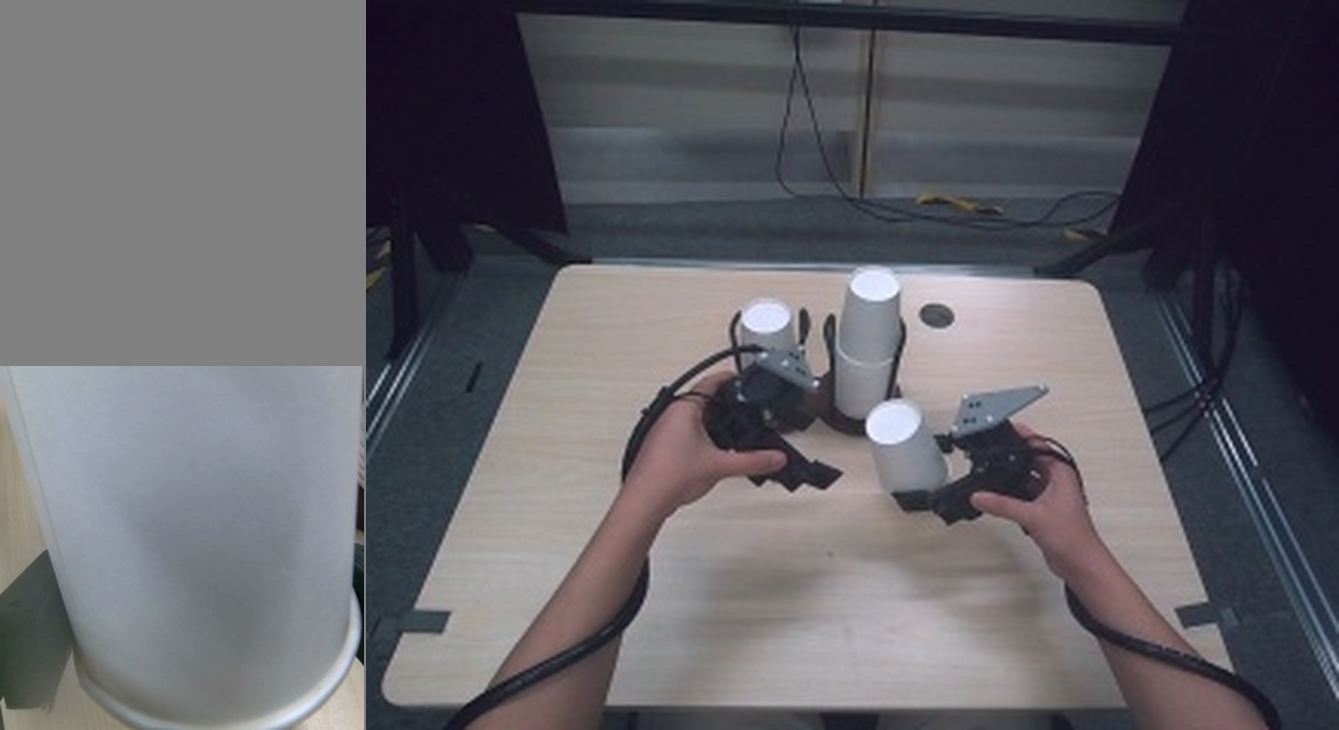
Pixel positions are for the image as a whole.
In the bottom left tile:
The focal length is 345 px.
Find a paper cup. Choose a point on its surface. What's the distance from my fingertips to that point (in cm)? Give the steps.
Where the fingertips would meet: at (200, 566), depth ≈ 11.2 cm
Paper cup: at (187, 532), depth ≈ 5.5 cm
Forward = object depth - fingertip depth = 5.5 - 11.2 = -5.7 cm
Right of the fingertips ≈ -0.7 cm
Down from the fingertips ≈ -0.9 cm
Total distance = √(forward² + right² + down²) = √((-5.7)² + (-0.7)² + (-0.9)²) = 5.8 cm
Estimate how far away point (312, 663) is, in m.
0.070
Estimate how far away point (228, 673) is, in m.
0.065
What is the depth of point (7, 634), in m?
0.067
